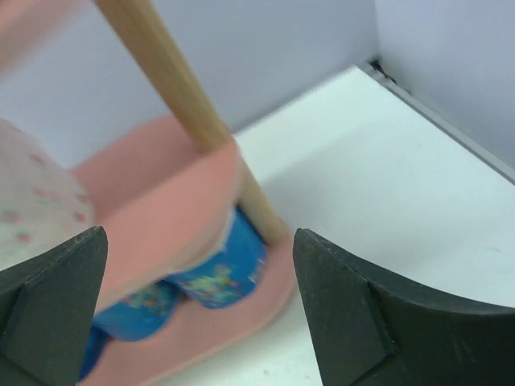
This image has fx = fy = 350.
Q: Fingertips: closer than 7.2 cm to the light wooden post near <182, 96>? Write 1 for yes and 0 for no.
A: 0
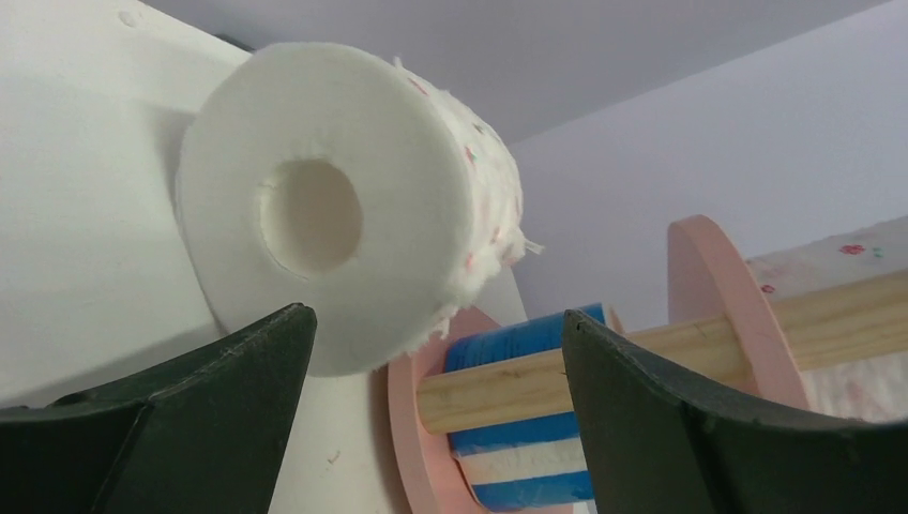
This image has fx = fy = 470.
Q: Fingertips: closer than 2.4 cm to the white roll? Write 1 for yes and 0 for no.
A: 0
